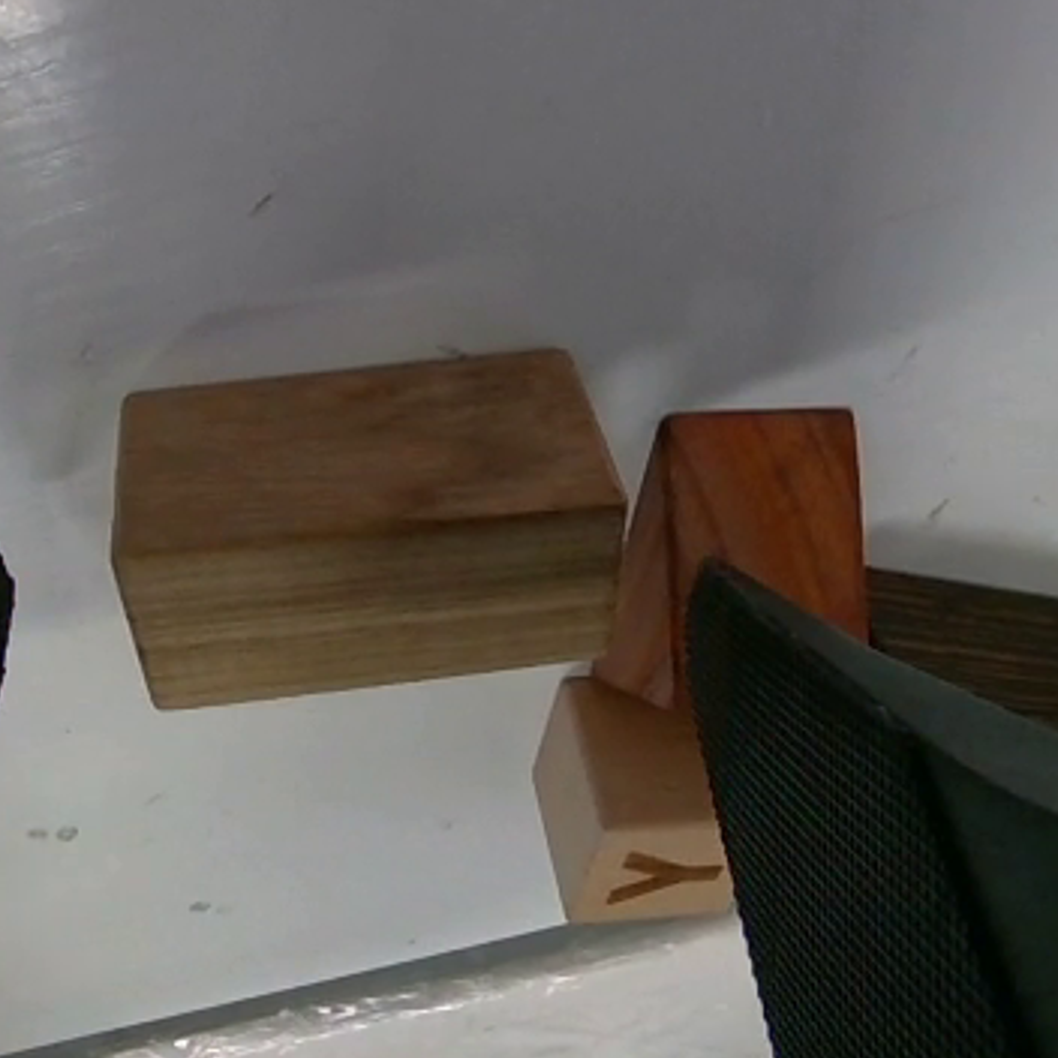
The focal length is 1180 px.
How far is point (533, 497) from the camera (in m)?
0.136
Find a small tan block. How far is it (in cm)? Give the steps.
Position in the image: (626, 813)
Edge pixels: (599, 683), (651, 918)
Apparent span = √((651 - 599)² + (918 - 683)²) = 241 px
Real span ≈ 4.1 cm
Depth = focal length · real span / apparent span = 1180 · 4.1 / 241 = 20.1 cm
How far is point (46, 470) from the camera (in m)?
0.160
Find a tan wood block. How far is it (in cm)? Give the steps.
Position in the image: (386, 524)
Edge pixels: (116, 555), (624, 499)
Apparent span = √((624 - 116)² + (555 - 499)²) = 511 px
Real span ≈ 5.8 cm
Depth = focal length · real span / apparent span = 1180 · 5.8 / 511 = 13.4 cm
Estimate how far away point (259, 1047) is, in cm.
28.1
